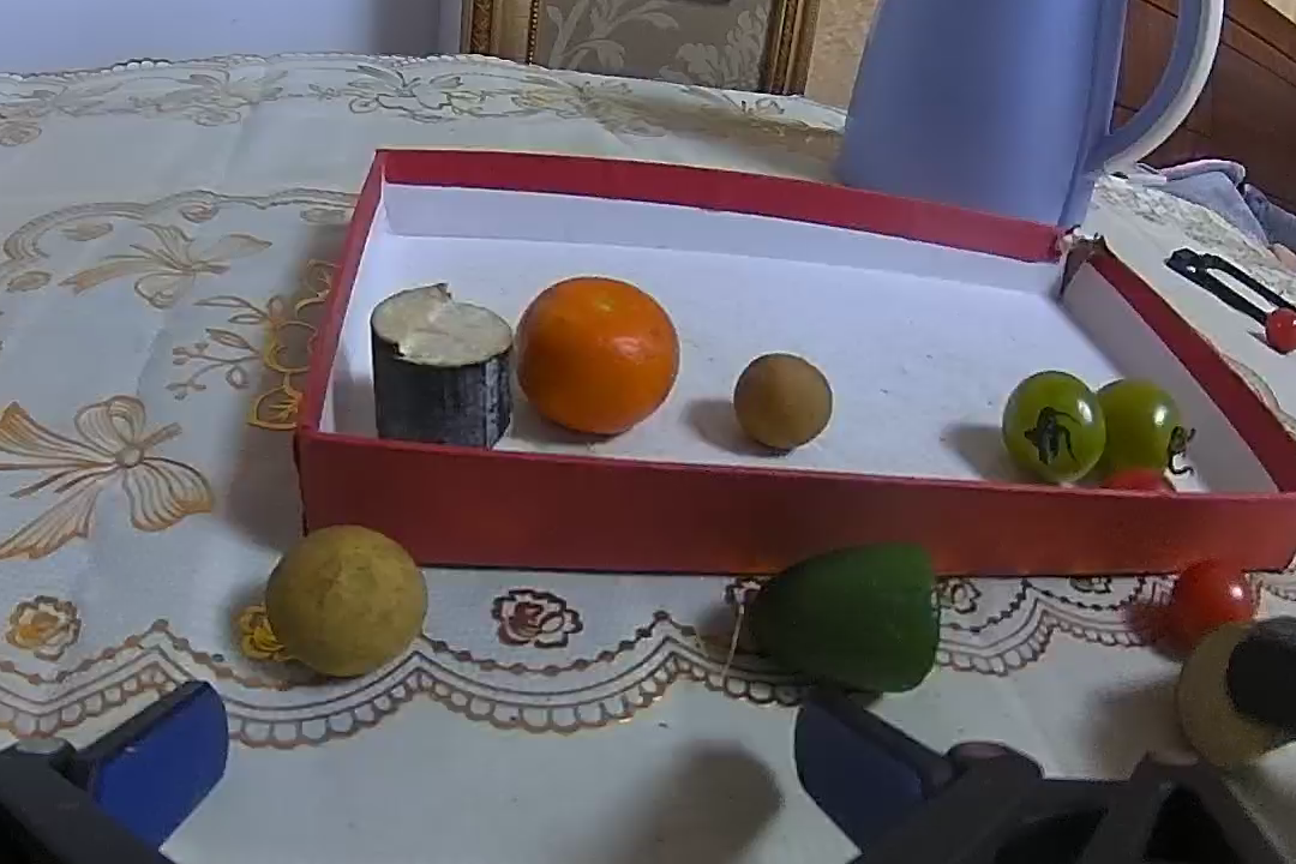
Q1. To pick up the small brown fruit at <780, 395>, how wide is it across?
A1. 2.6 cm

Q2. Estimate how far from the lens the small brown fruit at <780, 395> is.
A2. 22.6 cm

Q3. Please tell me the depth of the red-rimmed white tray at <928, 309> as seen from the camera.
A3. 32.6 cm

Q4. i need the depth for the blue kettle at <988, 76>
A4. 37.1 cm

